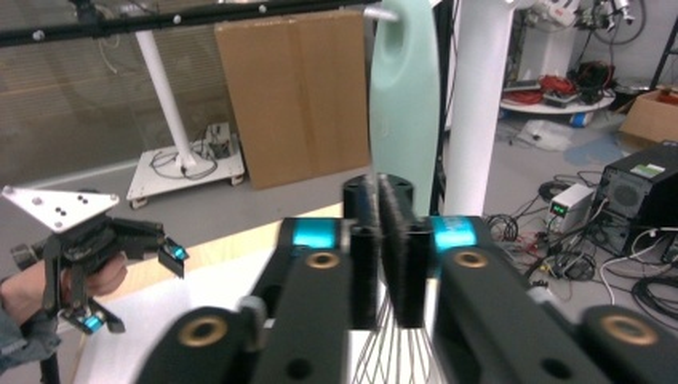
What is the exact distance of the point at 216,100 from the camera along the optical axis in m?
2.39

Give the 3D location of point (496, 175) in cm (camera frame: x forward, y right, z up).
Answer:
(198.7, 89.9, 9.1)

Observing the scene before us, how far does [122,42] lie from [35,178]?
1108mm

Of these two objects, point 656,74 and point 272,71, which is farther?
point 656,74

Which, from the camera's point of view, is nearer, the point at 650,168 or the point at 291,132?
the point at 650,168

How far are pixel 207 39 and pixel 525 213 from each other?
210.7 centimetres

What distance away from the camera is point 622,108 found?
245.6 centimetres

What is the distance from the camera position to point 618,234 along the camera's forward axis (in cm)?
134.0

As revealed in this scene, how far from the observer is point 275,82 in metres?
1.78

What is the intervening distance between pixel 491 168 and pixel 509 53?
117.1cm

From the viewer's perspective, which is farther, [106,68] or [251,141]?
[106,68]

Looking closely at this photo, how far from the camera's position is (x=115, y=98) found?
2265 millimetres

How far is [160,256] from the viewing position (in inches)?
15.77

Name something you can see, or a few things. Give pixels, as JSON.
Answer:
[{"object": "handle", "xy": [403, 96]}]

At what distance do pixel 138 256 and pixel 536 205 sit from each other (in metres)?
1.79

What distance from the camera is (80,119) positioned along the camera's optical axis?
2253 millimetres

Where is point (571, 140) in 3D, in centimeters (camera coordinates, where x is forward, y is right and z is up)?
(224.4, 150.9, 33.2)

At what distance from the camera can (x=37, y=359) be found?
1.402 feet
